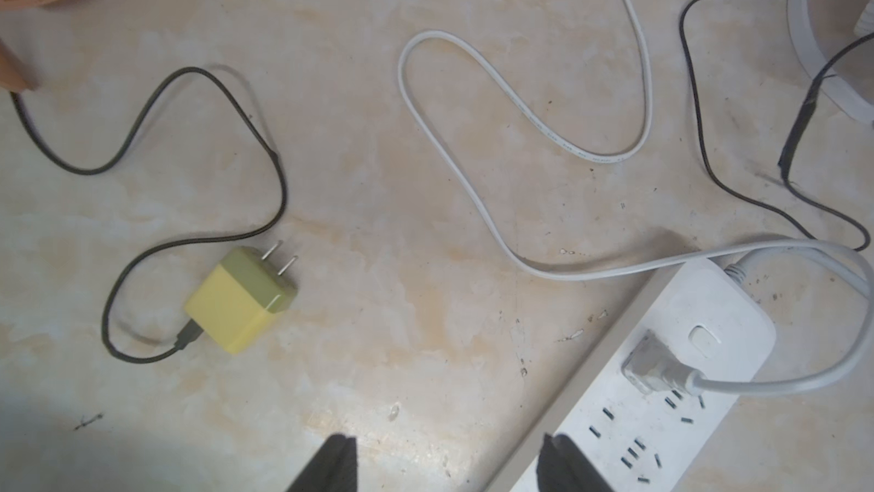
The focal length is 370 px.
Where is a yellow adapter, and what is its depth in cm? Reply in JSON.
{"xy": [241, 301], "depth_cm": 20.0}
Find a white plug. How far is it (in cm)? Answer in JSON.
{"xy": [650, 366], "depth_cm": 19.8}
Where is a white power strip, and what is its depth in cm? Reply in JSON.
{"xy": [724, 302], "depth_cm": 21.2}
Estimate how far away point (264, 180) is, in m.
0.230
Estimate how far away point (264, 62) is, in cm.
23.5
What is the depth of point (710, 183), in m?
0.249
